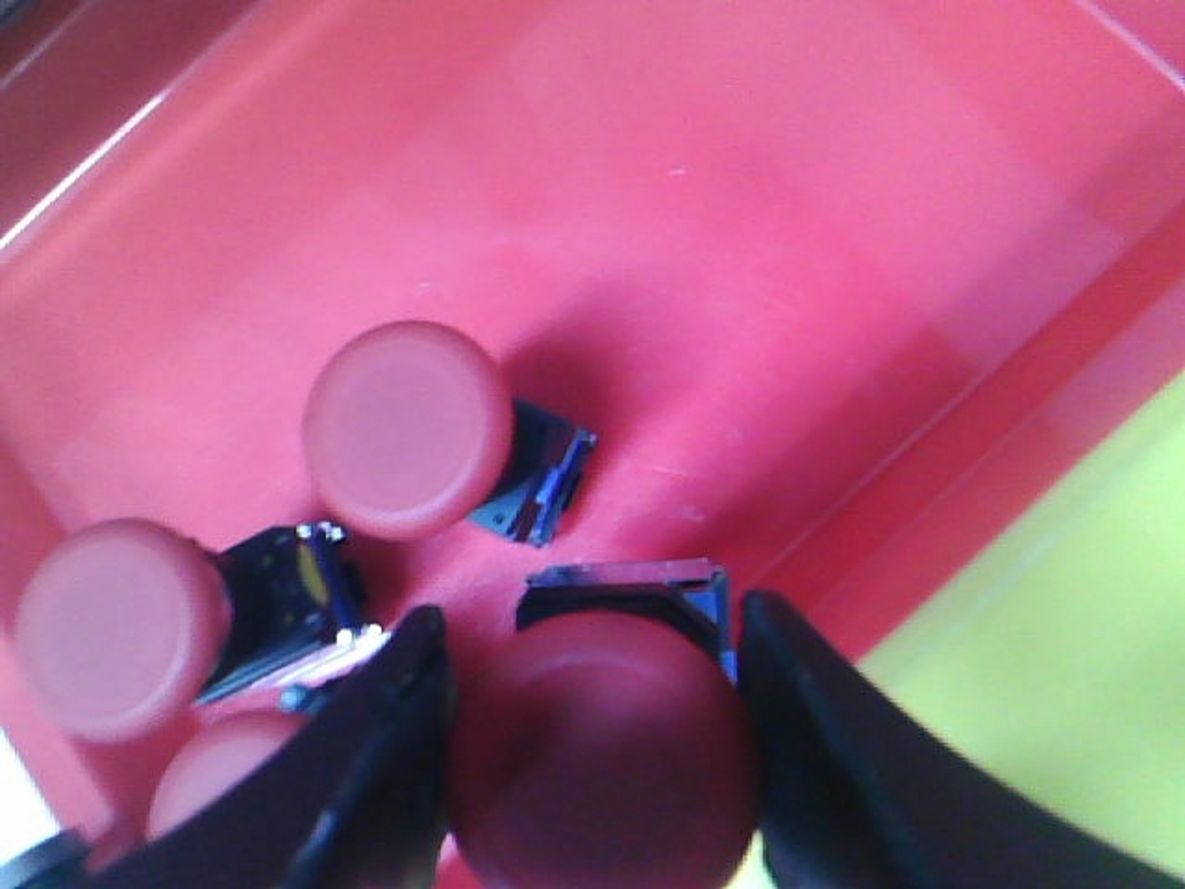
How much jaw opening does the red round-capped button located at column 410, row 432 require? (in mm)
37 millimetres
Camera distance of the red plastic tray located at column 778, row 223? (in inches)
8.9 inches
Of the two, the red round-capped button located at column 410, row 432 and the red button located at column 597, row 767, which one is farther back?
the red round-capped button
